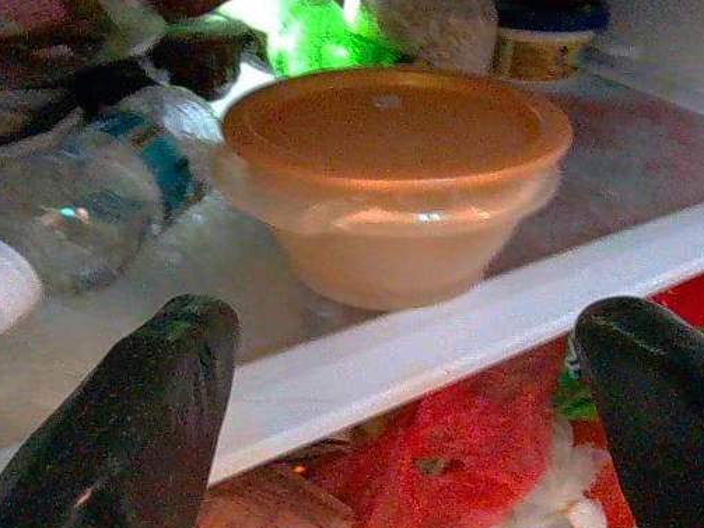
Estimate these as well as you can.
The straight-line distance between the surface at x=333, y=42 and the surface at x=444, y=495 is 29.4cm.
The surface at x=444, y=495 is more remote from the camera than the surface at x=240, y=178 by 14.1cm.
In this image, the depth of the surface at x=459, y=297 is roughly 22.5cm.
The distance between the lens and the surface at x=293, y=261 is 20.7cm.
